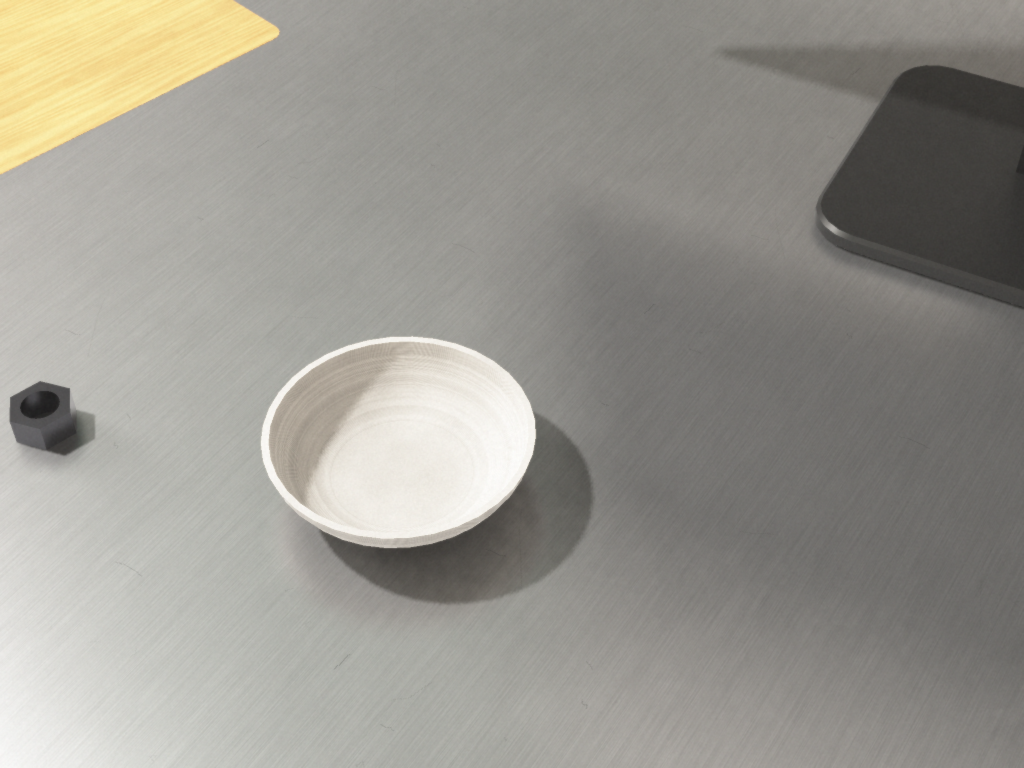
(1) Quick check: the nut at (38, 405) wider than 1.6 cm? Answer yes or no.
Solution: yes
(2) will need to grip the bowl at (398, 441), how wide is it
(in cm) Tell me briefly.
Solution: 11.2 cm wide.
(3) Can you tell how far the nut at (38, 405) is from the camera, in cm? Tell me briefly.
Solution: Roughly 66.2 cm.
